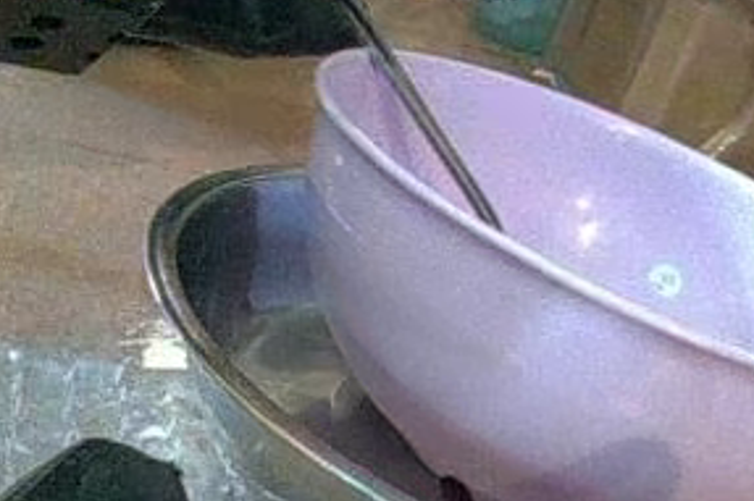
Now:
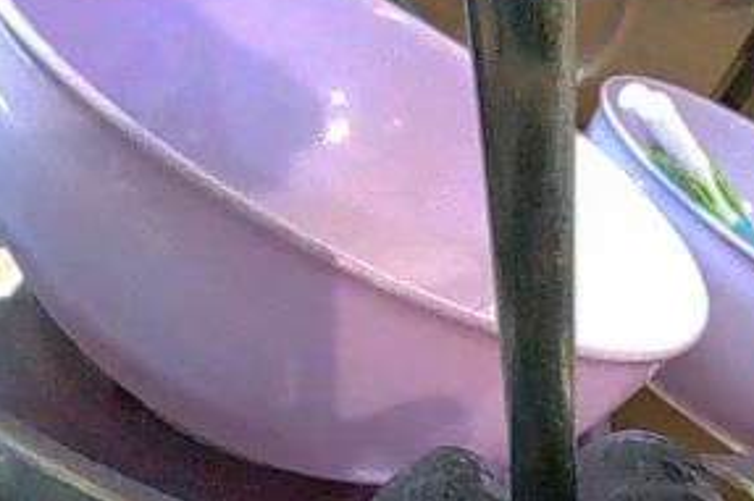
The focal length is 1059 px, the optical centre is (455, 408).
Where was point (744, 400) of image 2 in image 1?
out of view
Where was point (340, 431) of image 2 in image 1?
[701, 500]
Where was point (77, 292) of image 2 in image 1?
[461, 404]
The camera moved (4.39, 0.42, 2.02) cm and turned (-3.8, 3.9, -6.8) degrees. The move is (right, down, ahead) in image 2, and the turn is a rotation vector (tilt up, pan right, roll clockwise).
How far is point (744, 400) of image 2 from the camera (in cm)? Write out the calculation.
In image 1: out of view, so can't triangulate
Estimated depth: about 25.3 cm
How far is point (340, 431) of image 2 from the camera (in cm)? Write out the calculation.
In image 1: (701, 500)
Lens distortion: small
With the camera's turn undone = (701, 500) rotated by (3.8, -3.9, 6.8) degrees = (617, 453)
Parallax in x = 617 - 340 = 277 px
Pixels from centre = 617 - 455 = 162 px
Depth = (focal length * move right - pixels from centre * move ahead) / parallax = (1059 * 4.39 - 162 * 2.02) / 277 = (4649.01 - 327.24) / 277 = 4321.77 / 277 = 15.6 cm
